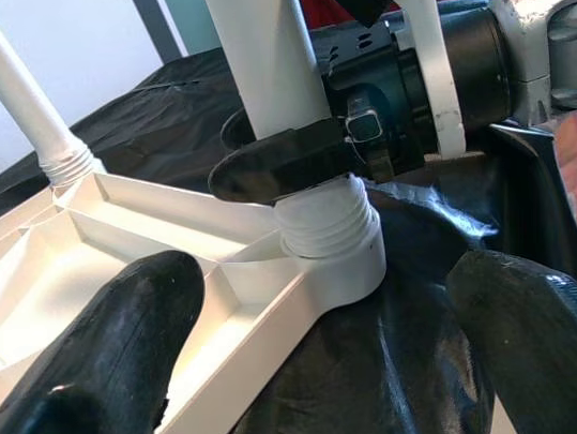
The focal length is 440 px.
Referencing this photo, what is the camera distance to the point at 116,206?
0.389 meters

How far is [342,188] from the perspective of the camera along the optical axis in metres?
0.198

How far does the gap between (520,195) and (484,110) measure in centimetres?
13.5

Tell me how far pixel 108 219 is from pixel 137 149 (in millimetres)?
168

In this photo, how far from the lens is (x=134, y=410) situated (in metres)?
0.068

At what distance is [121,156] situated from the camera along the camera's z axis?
1.708 ft

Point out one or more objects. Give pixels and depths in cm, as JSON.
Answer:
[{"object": "ribbed collar", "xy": [330, 232], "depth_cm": 20.6}]

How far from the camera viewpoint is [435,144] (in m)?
0.176

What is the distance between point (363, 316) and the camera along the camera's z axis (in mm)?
210

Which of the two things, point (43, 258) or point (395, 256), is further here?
point (43, 258)

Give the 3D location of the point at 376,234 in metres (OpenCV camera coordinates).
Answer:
(0.044, 0.009, 0.216)

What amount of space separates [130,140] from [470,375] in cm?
50.1

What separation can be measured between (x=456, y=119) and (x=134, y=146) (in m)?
0.454

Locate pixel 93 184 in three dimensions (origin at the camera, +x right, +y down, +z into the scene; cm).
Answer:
(-18.1, -3.0, 40.5)

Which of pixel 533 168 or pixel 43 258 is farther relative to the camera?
pixel 43 258

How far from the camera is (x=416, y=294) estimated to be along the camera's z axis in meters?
0.212

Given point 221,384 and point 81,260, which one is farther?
point 81,260

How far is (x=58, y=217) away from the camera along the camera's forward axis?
36.1 cm
